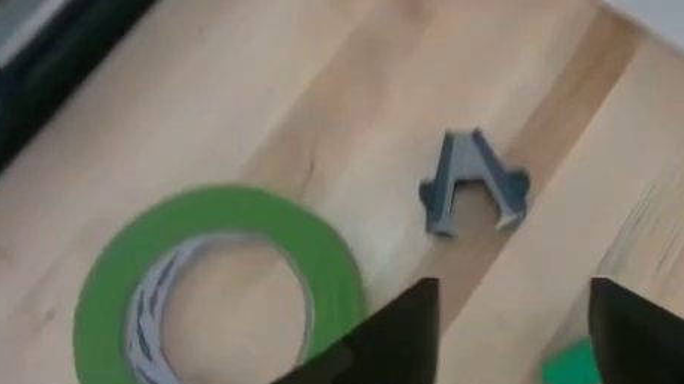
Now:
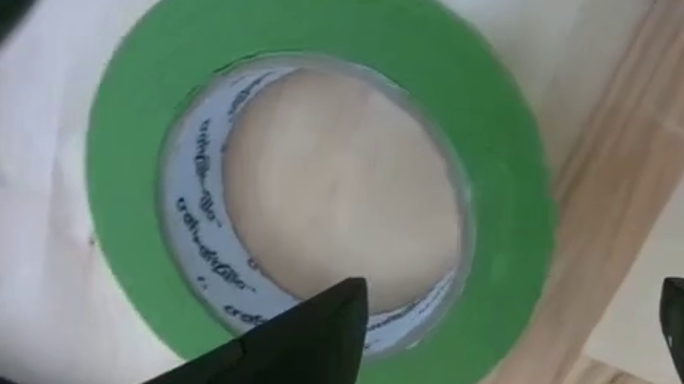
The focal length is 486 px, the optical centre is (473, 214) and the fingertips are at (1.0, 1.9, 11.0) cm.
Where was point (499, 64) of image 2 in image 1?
[353, 259]
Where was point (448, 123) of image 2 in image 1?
[313, 281]
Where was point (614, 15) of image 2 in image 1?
[412, 252]
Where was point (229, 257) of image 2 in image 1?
[149, 341]
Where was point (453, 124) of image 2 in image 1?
[315, 282]
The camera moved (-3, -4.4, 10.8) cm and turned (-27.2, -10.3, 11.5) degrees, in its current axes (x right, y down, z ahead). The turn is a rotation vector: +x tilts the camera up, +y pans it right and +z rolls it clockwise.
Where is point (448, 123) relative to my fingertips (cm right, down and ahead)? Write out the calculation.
In image 1: (313, 281)
Lens distortion: small
Without the rotation = (313, 281) rotated by (27.2, 10.3, -11.5) degrees = (395, 69)
Shift in y = 69 − 123 = -54 px
Pixels from centre = 69 − 214 = -145 px
Depth = (focal length × move down − pixels from centre × move ahead) / shift = (486 × (-4.4) − (-145) × 10.8) / (-54) = (-2138.4 − (-1566)) / (-54) = -572.4 / (-54) = 10.6 cm
Right of the camera = (x − centre x) × depth / focal length = (448 − 473) × 10.6 / 486 = -0.5 cm
Down from the camera = (y − centre y) × depth / focal length = (123 − 214) × 10.6 / 486 = -2.0 cm
Offset = (right, down, depth) − fingertips = (-0.5, -2.0, 10.6) − (1.0, 1.9, 11.0) = (-1.5, -3.9, -0.4) cm
Between the fingers? no
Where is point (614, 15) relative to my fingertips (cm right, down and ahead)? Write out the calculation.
In image 1: (412, 252)
Lens distortion: small
Without the rotation = (412, 252) rotated by (27.2, 10.3, -11.5) degrees = (484, 15)
Shift in x = 484 − 614 = -130 px
Pixels from centre = 484 − 473 = 11 px
Depth = (focal length × move right − pixels from centre × move ahead) / shift = (486 × (-3) − 11 × 10.8) / (-130) = (-1458 − 118.8) / (-130) = -1576.8 / (-130) = 12.1 cm
Right of the camera = (x − centre x) × depth / focal length = (614 − 473) × 12.1 / 486 = 3.5 cm
Down from the camera = (y − centre y) × depth / focal length = (15 − 214) × 12.1 / 486 = -5.0 cm
Offset = (right, down, depth) − fingertips = (3.5, -5.0, 12.1) − (1.0, 1.9, 11.0) = (2.5, -6.9, 1.1) cm
Between the fingers? no
